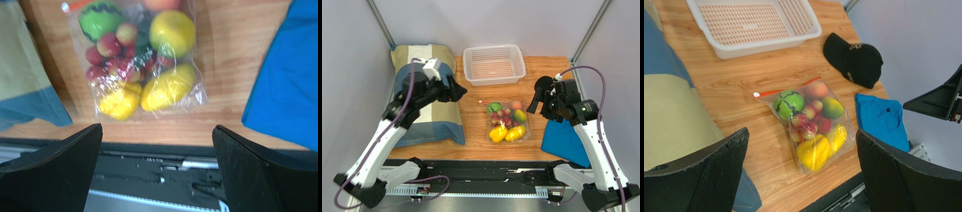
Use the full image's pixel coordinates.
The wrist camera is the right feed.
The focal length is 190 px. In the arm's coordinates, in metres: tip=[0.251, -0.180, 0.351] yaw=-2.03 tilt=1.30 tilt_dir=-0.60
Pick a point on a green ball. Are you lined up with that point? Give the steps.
Green ball: pixel (787, 101)
Going straight down, the gripper lands at: (732, 166)
Error right in the picture ≈ 0.100 m
Error up in the picture ≈ 0.155 m
Picture right, in the arm's axes = (cos(yaw), sin(yaw)) = (cos(-2.03), sin(-2.03)) = (-0.443, -0.896)
Picture up, in the arm's axes = (-sin(yaw), cos(yaw)) = (0.896, -0.443)
Move = error right × picture right + error up × picture up = 0.100 × (-0.443, -0.896) + 0.155 × (0.896, -0.443) = (0.095, -0.158) m
Goal = tip + move = (0.251, -0.180) + (0.095, -0.158) = (0.346, -0.338) m
Distance to move = √(0.095² + (-0.158)²) = 0.184 m
Lined up (within 0.02 m)? 0.184 ≥ 0.02, so no
